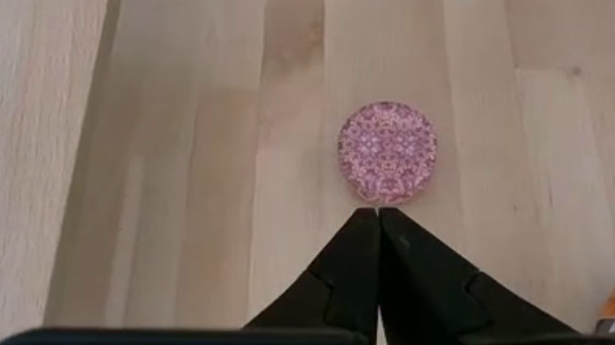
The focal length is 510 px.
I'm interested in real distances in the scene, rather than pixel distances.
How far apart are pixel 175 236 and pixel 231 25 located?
0.562 ft

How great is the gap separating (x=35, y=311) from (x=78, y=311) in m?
0.159

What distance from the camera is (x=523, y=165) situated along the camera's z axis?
338mm

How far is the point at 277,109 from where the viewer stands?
1.217 ft

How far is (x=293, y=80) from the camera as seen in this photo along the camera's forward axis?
0.378 m

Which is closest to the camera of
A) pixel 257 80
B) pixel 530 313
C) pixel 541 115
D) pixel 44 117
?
pixel 530 313

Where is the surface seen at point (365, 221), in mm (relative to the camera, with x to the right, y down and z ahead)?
(11, 9, 97)

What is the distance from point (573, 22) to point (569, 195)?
138 millimetres

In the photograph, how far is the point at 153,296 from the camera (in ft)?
1.111

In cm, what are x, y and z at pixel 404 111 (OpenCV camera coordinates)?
(6.2, -4.0, 32.0)

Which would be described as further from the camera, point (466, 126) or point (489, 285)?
point (466, 126)

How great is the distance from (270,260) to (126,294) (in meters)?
0.097

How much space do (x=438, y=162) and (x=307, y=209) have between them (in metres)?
0.095

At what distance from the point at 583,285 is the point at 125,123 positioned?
1.096 ft

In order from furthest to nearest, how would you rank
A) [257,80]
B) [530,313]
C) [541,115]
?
[257,80] → [541,115] → [530,313]

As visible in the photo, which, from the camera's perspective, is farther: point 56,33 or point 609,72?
point 609,72

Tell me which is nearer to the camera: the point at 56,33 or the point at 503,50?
the point at 56,33

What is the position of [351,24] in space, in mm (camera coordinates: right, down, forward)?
(34, -117, 388)

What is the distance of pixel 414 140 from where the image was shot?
1.026ft

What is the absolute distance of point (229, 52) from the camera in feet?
1.285

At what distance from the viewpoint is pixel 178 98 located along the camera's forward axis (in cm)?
38.4

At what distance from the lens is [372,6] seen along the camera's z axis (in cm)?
39.0

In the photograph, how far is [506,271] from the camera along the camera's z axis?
31.8 cm
